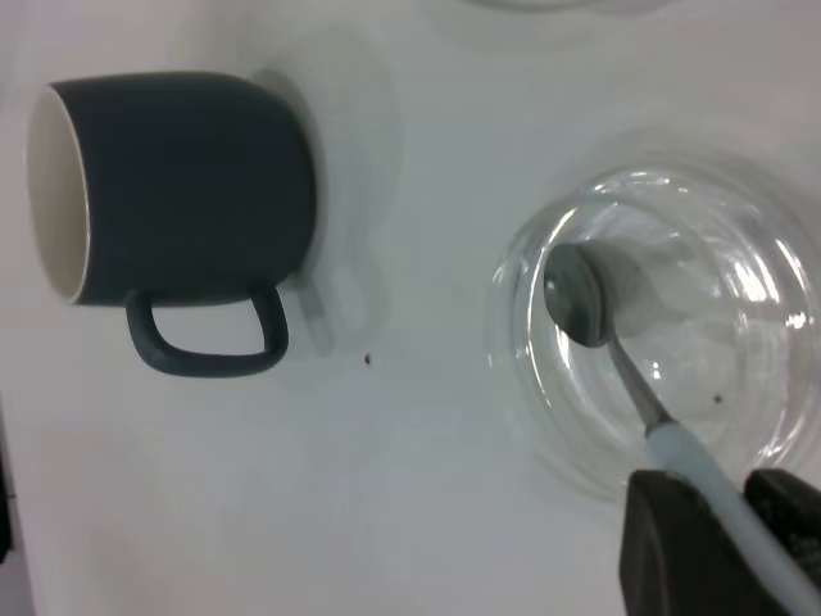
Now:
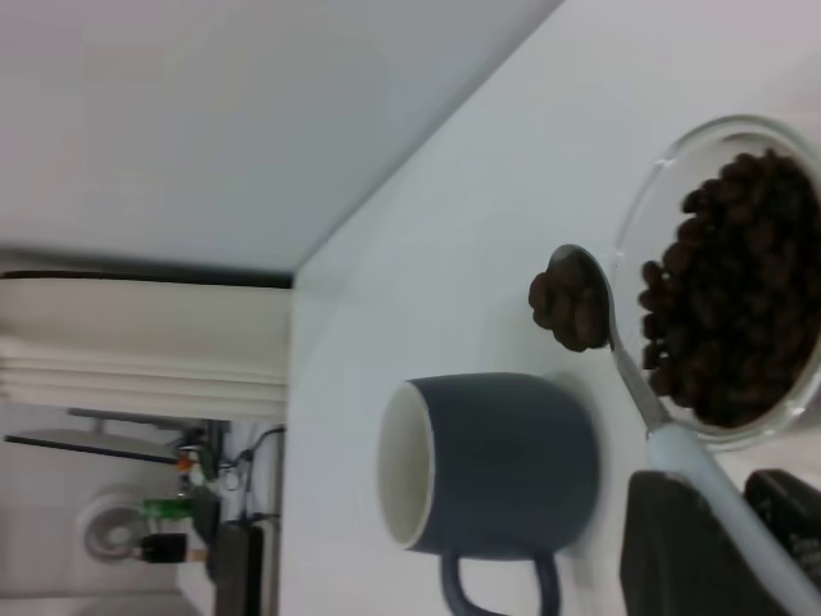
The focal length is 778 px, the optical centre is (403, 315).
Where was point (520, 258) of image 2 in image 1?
out of view
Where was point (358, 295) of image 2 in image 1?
[23, 76]
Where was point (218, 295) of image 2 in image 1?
out of view
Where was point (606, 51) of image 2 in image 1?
out of view
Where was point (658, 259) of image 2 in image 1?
out of view
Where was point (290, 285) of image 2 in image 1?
out of view
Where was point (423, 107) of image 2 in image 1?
out of view
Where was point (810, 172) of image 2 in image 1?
out of view
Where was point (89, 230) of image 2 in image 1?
out of view
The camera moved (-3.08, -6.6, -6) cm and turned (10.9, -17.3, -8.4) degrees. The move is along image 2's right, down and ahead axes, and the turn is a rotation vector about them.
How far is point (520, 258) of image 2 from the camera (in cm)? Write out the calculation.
Match in image 1: out of view, so can't triangulate
Estimated depth ≈ 45.8 cm
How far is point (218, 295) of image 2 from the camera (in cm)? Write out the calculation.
Match in image 1: out of view, so can't triangulate
Estimated depth ≈ 95.2 cm
